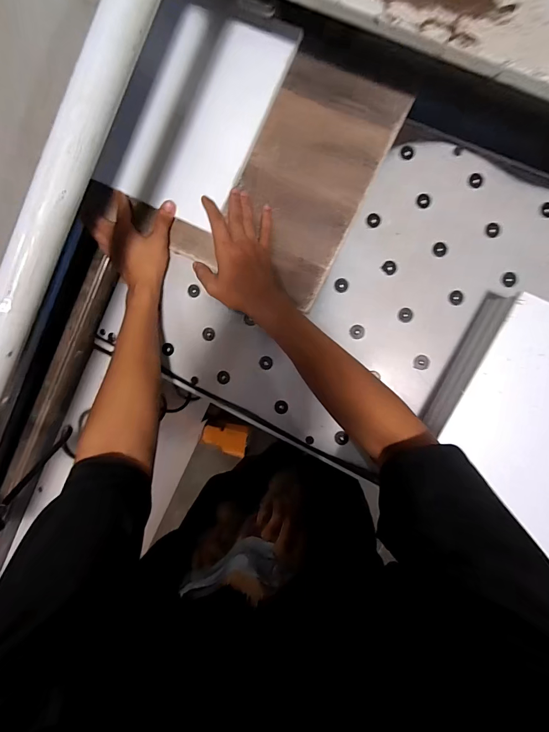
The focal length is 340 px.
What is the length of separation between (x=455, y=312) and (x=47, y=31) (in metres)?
0.515

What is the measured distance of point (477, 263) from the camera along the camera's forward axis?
18.45 inches

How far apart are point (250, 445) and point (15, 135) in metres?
1.318

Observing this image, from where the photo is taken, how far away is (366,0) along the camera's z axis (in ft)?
1.173

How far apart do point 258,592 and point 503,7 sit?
0.586m

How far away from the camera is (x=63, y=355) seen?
1.907 feet

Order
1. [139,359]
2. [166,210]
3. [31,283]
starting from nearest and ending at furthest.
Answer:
[31,283], [139,359], [166,210]

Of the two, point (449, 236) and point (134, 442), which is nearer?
point (134, 442)

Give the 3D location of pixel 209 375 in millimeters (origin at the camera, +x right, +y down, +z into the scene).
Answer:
(-101, 14, 533)

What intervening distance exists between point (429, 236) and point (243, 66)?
1.136ft

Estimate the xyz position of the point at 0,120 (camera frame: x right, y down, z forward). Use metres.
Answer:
(-0.225, -0.201, 0.281)

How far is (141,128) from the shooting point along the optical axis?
1.643 ft

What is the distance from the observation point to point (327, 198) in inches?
19.35

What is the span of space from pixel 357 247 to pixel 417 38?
220 mm

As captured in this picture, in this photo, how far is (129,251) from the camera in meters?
0.486

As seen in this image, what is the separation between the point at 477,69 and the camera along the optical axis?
14.15 inches

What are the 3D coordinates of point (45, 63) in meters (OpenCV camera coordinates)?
(-0.191, -0.251, 0.284)

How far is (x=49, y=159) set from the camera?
26.2 centimetres

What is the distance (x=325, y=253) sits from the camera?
499 millimetres

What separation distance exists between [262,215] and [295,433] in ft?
1.062

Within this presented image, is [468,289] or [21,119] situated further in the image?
[468,289]

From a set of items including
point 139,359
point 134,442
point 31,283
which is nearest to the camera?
point 31,283
